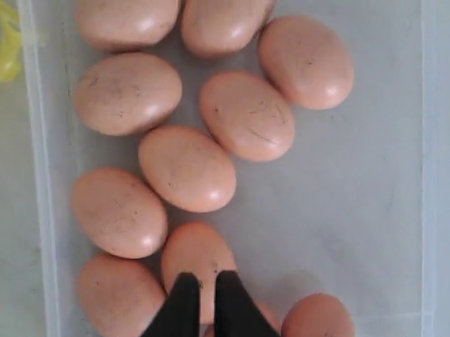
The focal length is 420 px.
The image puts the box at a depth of 28 centimetres.
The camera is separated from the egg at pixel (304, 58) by 22 centimetres.
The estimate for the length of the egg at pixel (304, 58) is 6 centimetres.
